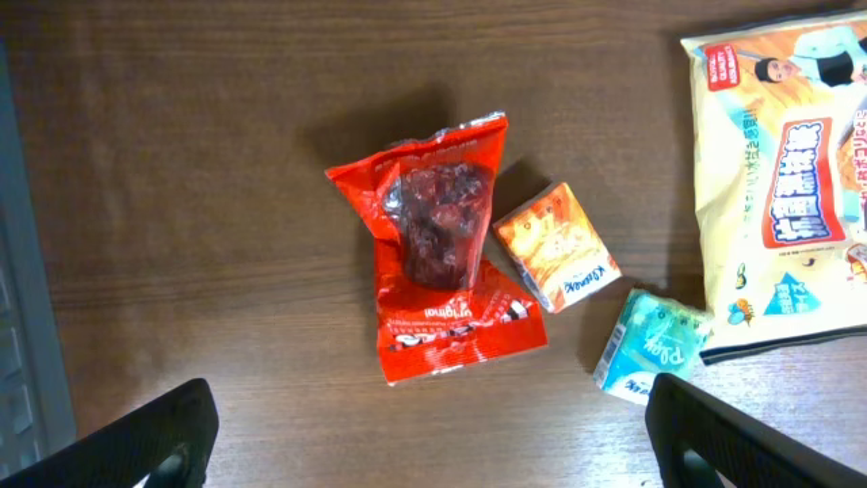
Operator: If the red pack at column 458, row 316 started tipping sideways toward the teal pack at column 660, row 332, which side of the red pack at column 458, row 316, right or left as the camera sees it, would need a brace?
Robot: right
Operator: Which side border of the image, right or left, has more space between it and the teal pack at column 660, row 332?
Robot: left
